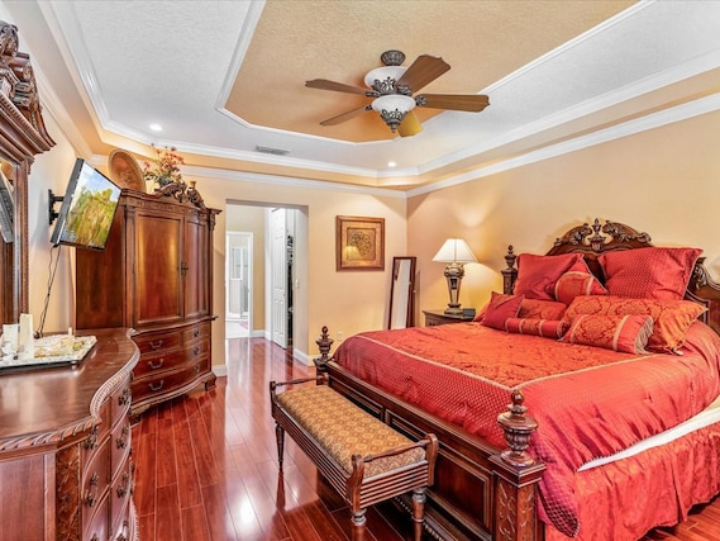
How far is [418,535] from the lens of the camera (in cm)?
179

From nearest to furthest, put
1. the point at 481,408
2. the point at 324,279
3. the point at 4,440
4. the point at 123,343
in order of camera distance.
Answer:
the point at 4,440
the point at 481,408
the point at 123,343
the point at 324,279

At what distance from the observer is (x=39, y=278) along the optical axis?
8.92 ft

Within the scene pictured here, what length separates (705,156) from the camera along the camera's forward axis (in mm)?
2767

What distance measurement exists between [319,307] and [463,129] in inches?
116

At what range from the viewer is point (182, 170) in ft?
15.2

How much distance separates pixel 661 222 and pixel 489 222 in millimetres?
1817

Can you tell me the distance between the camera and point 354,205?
5.74 m

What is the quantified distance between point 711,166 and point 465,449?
270 cm

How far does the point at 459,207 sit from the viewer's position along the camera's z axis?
509cm

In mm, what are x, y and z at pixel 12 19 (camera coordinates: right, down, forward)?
(-1634, -1179, 1929)

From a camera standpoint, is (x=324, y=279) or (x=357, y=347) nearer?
(x=357, y=347)

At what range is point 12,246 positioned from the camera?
1.80 metres

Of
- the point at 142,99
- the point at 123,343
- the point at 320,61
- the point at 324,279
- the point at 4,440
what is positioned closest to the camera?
the point at 4,440

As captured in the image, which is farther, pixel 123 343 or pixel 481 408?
pixel 123 343

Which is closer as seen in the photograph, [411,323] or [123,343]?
[123,343]

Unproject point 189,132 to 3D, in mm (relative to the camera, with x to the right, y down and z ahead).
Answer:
(-1682, -1362, 4000)

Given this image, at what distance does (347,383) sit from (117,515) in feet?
4.90

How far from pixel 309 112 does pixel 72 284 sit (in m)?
2.54

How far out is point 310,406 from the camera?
7.81 ft

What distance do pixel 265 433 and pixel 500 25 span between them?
3.30 metres

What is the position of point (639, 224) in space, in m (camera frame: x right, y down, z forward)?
(2.25, -0.37, 3.16)

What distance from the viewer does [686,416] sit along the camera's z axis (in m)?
2.07
